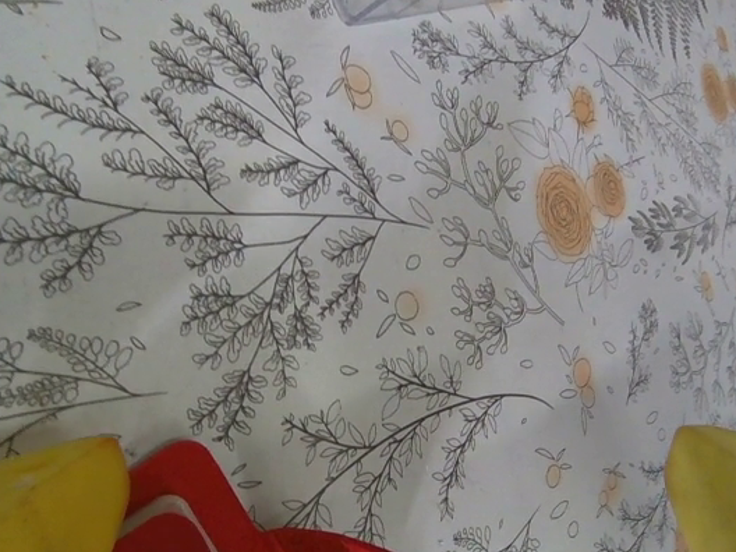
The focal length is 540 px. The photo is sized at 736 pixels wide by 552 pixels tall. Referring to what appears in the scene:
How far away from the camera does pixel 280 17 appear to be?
0.148 metres

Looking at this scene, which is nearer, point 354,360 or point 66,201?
point 66,201

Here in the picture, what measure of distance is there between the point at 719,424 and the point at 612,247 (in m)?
0.130

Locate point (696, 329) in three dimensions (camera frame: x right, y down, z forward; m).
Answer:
(0.175, 0.029, 0.282)

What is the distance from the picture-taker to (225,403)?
0.414ft

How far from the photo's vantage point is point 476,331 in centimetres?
17.9

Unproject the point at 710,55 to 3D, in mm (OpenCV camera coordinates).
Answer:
(231, -149, 351)

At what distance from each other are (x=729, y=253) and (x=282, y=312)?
0.310 meters

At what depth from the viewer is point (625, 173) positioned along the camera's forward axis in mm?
257

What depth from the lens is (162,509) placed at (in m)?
0.105

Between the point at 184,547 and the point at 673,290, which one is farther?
the point at 673,290

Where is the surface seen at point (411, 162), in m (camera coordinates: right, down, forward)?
(0.014, -0.036, 0.171)

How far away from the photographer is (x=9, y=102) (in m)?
0.107

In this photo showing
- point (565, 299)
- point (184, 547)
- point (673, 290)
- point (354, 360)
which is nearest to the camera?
point (184, 547)

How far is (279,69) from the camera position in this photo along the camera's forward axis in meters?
0.145

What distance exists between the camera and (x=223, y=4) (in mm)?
138

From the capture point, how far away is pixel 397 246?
16.3 centimetres

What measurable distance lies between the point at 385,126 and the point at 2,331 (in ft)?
0.369

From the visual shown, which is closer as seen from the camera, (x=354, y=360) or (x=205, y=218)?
(x=205, y=218)

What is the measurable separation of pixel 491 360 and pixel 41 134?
14.2 centimetres

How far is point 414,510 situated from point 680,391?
7.01 inches

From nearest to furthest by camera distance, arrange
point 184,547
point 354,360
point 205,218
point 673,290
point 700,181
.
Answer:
1. point 184,547
2. point 205,218
3. point 354,360
4. point 673,290
5. point 700,181

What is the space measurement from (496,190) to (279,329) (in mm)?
101
